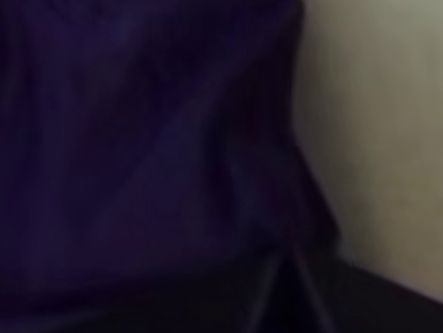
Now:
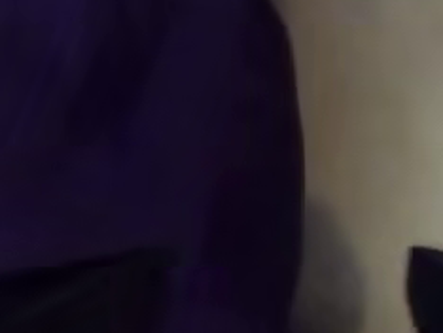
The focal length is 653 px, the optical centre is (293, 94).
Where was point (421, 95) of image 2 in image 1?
out of view
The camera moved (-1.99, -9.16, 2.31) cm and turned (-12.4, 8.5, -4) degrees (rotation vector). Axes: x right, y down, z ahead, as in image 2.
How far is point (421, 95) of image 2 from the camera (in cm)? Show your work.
Same point in image 1: out of view, so can't triangulate
Estimated depth: about 14.9 cm
